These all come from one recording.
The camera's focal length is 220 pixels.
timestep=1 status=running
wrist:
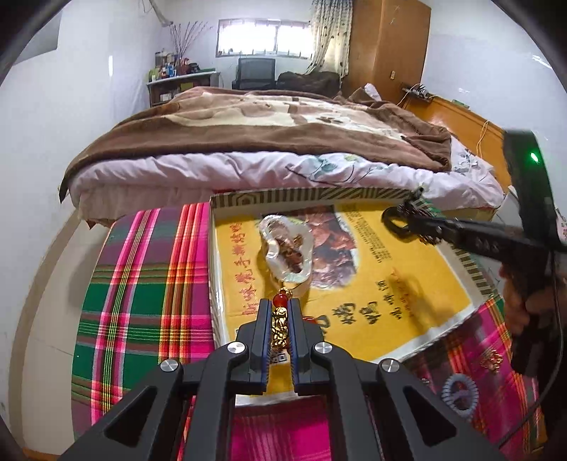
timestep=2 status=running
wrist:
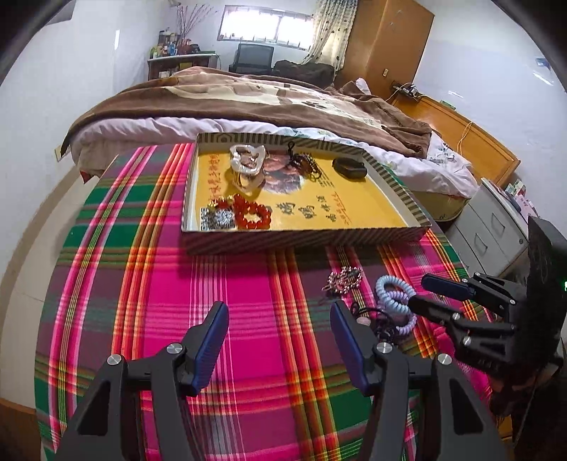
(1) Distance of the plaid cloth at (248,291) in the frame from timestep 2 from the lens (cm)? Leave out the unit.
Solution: 18.8
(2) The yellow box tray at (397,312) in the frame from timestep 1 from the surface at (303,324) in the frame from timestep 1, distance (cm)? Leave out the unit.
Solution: 15.3
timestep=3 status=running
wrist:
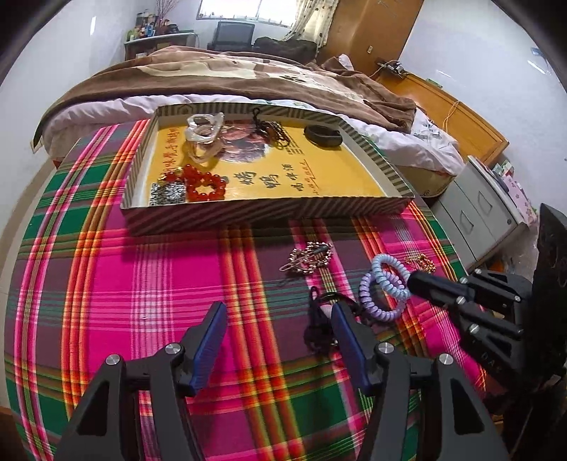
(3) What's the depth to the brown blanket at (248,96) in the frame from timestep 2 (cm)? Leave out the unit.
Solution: 82.9
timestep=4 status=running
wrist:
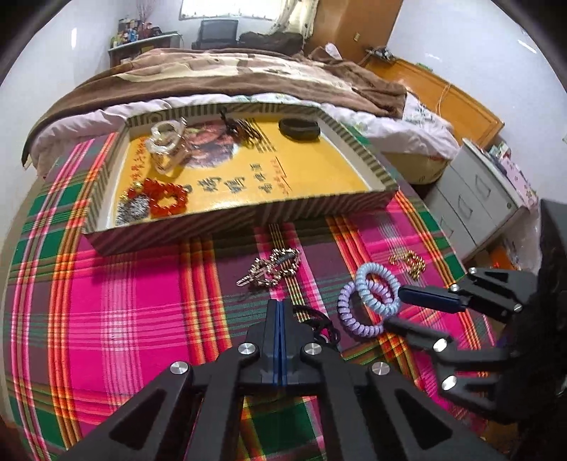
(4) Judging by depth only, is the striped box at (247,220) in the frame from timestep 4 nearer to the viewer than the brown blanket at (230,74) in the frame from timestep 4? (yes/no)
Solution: Yes
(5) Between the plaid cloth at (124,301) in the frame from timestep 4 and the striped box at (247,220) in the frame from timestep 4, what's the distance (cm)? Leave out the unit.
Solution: 12.2
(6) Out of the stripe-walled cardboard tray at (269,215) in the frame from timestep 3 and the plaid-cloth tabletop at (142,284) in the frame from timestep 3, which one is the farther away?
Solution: stripe-walled cardboard tray
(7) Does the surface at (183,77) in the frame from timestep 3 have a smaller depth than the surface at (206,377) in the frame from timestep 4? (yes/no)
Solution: No
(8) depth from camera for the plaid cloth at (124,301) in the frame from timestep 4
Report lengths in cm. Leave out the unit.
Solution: 13.2
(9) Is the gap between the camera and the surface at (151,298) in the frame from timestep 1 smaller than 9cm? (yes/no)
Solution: No
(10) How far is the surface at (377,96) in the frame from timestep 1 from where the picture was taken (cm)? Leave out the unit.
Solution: 147.5
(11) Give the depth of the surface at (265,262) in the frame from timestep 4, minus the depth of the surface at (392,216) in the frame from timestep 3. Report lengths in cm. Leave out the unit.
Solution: -8.9
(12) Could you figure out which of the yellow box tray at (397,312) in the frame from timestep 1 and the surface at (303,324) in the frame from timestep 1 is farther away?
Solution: yellow box tray at (397,312) in the frame from timestep 1
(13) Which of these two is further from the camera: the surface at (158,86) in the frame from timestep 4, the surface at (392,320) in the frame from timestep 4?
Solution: surface at (158,86) in the frame from timestep 4
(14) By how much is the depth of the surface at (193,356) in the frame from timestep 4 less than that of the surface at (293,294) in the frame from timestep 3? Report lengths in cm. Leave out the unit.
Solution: 4.1
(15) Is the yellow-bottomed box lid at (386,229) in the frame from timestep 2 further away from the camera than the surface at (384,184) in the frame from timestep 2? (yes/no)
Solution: No
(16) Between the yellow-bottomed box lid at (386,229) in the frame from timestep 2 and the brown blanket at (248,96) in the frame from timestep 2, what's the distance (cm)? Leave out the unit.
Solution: 94.8
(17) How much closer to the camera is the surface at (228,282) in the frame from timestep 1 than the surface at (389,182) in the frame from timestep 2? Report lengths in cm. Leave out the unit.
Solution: 13.3
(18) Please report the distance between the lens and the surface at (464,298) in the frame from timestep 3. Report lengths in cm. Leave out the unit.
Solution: 11.2
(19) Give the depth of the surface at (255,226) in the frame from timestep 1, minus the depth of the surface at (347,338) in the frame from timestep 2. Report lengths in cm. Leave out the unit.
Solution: 18.0
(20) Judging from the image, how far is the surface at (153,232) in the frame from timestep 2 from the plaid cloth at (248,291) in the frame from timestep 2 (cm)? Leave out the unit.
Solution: 12.3
